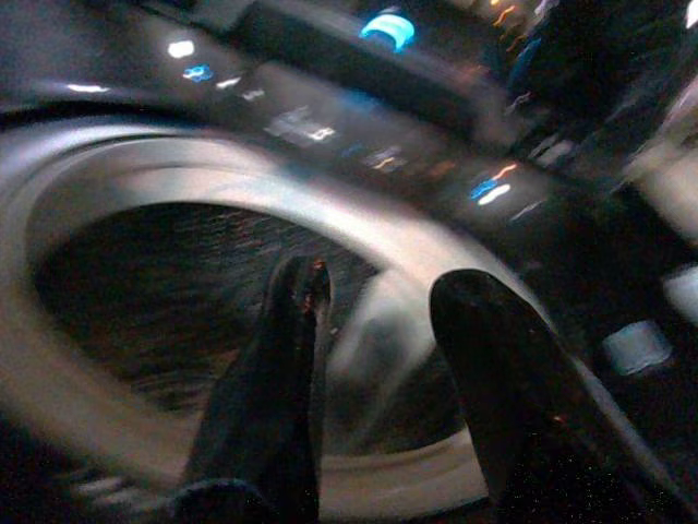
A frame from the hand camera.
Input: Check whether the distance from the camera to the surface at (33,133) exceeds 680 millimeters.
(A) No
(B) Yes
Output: (A) No
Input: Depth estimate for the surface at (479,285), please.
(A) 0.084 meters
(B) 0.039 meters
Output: (A) 0.084 meters
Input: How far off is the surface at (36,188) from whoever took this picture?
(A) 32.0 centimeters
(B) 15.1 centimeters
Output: (A) 32.0 centimeters
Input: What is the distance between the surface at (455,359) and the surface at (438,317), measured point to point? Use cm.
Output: 0.9 centimeters
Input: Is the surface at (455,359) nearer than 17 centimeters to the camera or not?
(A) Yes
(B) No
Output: (A) Yes
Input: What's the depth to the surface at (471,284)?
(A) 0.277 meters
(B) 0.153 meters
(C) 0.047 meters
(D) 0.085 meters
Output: (D) 0.085 meters
